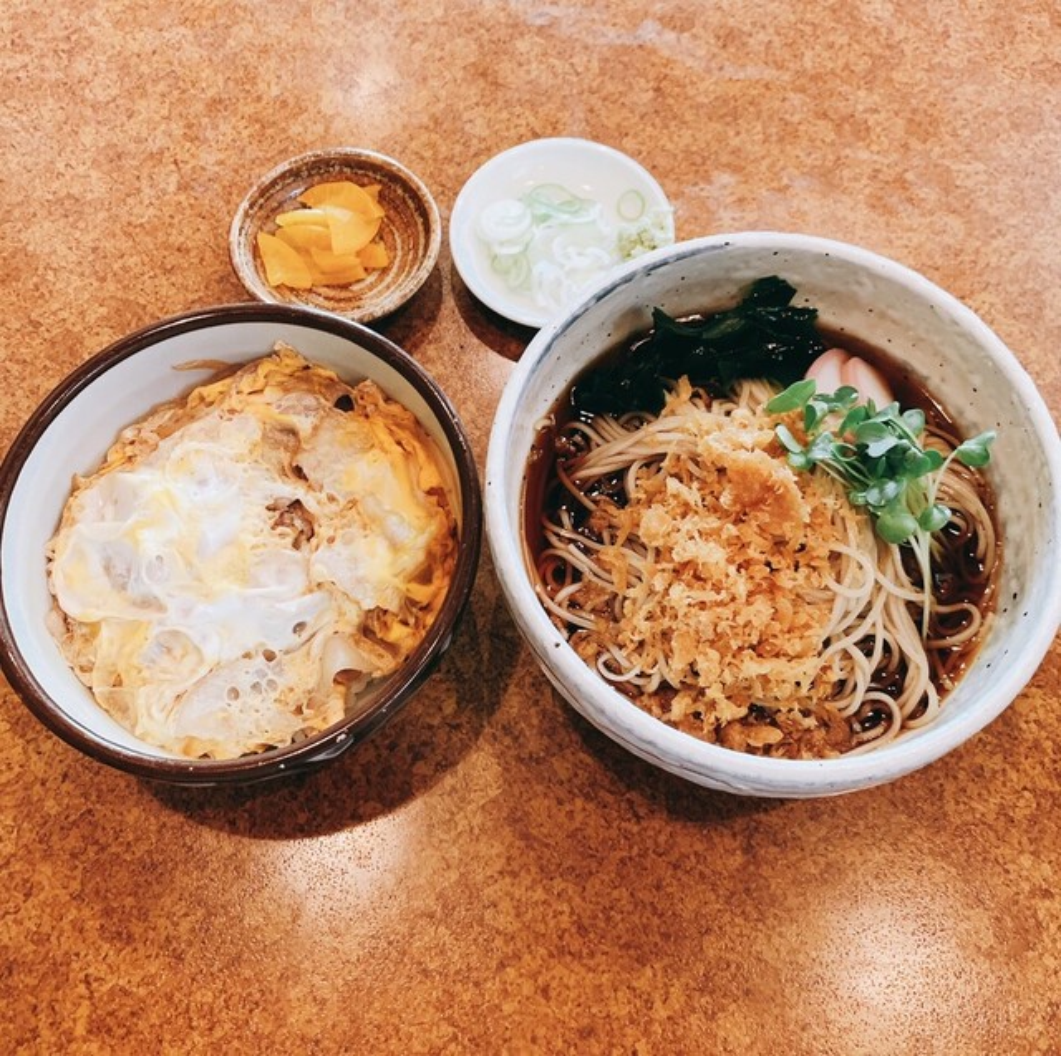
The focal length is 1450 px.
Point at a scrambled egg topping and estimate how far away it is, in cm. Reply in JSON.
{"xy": [251, 557], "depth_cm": 48.3}
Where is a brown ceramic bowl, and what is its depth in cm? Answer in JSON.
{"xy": [395, 231], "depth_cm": 58.1}
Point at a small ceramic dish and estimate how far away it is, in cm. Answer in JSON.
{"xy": [562, 174], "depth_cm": 60.3}
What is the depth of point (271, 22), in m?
0.631
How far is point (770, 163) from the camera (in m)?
0.607
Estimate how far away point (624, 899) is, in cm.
49.0
